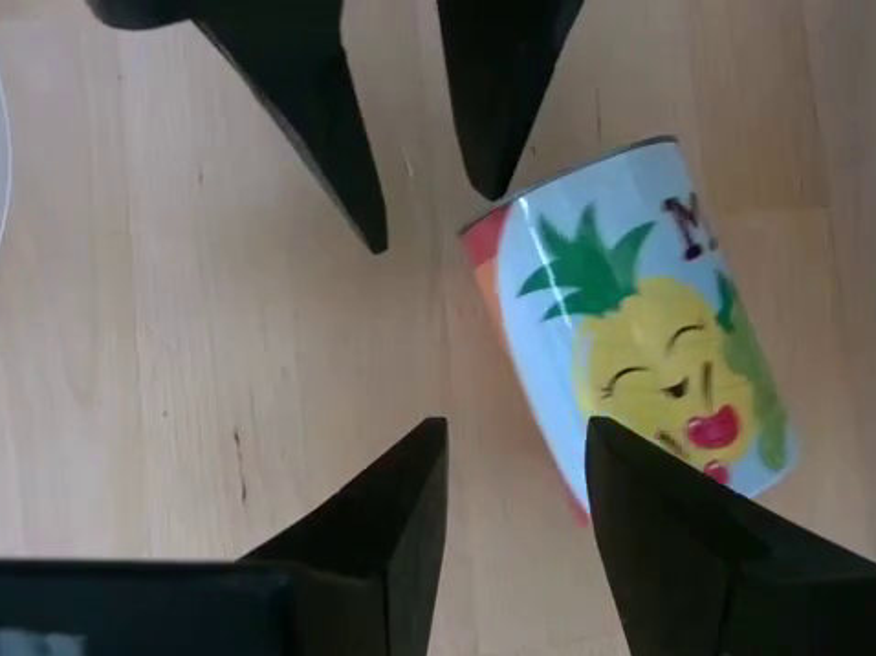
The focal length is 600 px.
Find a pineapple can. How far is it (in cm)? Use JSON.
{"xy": [603, 275], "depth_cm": 13.6}
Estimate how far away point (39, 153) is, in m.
0.17
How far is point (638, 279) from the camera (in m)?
0.14
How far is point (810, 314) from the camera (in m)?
0.21
